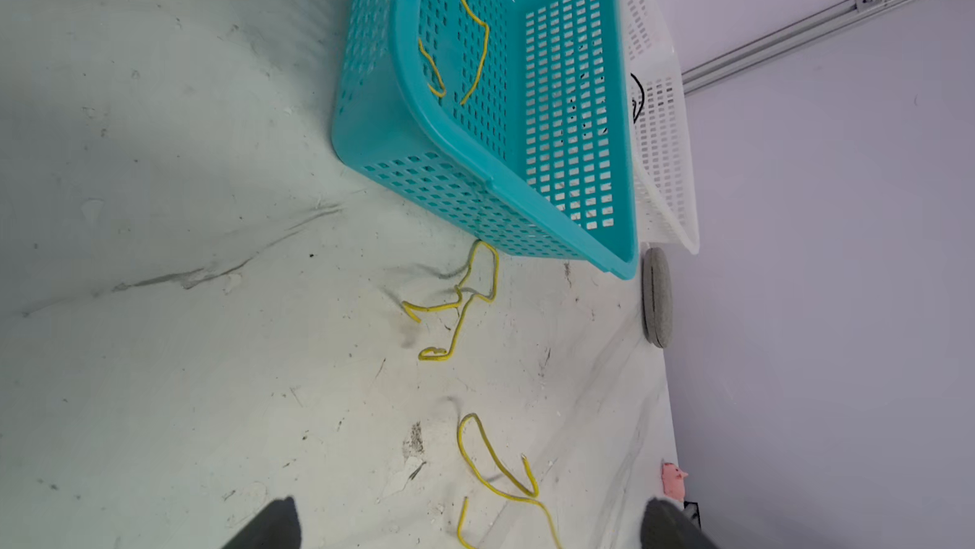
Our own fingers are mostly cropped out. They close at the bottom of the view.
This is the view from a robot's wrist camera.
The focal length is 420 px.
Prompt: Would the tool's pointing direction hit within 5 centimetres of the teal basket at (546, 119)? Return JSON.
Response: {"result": false}

